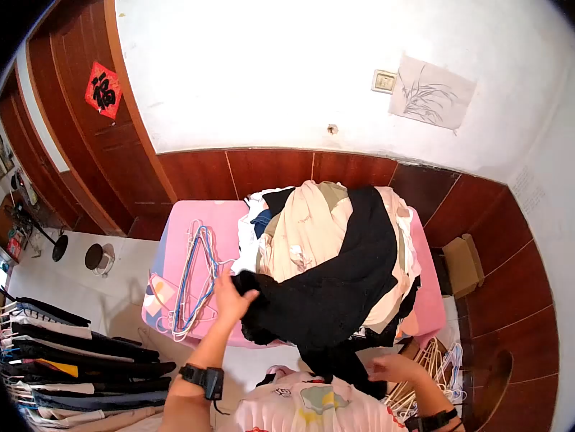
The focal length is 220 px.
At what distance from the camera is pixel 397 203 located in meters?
0.882

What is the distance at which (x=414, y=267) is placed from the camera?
68.1cm

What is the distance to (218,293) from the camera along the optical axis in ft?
1.558

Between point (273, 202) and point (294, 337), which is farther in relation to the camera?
point (273, 202)

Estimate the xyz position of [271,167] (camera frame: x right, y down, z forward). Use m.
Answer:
(-0.075, -0.227, 1.026)

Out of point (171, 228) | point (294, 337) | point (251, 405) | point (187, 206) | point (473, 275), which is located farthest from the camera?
point (473, 275)

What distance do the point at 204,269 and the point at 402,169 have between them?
99.1 centimetres

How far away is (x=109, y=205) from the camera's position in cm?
165.6

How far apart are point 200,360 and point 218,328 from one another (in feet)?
0.262

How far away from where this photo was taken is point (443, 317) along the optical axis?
631mm

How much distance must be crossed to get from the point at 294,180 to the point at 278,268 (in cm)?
57.2

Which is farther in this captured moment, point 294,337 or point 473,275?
point 473,275

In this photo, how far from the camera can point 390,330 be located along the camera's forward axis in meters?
0.560

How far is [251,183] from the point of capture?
1.115 metres

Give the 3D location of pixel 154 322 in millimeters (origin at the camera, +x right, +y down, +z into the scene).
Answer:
(-509, 388, 653)

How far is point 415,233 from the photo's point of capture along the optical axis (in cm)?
84.6

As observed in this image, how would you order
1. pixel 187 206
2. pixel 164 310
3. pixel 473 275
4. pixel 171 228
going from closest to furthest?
pixel 164 310
pixel 171 228
pixel 187 206
pixel 473 275

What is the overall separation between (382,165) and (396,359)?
84.4 cm

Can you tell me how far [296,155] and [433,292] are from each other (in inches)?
32.01

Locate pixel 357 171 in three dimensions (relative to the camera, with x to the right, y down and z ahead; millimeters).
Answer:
(333, -214, 1005)

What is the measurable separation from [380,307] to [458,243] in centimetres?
137.3

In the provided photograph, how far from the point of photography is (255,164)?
40.12 inches

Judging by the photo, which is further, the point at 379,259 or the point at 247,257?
the point at 247,257
